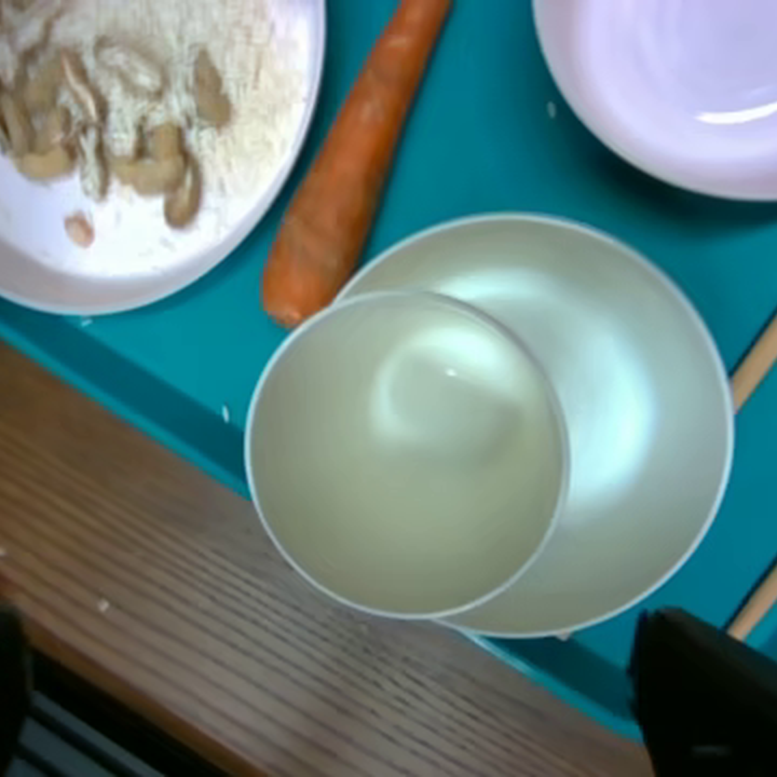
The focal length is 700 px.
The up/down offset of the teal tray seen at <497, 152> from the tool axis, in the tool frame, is 45 mm up.
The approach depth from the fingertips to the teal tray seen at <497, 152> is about 172 mm.
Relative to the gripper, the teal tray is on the right.
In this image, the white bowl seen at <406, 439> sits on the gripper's right.
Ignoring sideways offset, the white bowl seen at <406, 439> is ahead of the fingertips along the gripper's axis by 93 mm.
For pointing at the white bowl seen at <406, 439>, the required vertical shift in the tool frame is down.
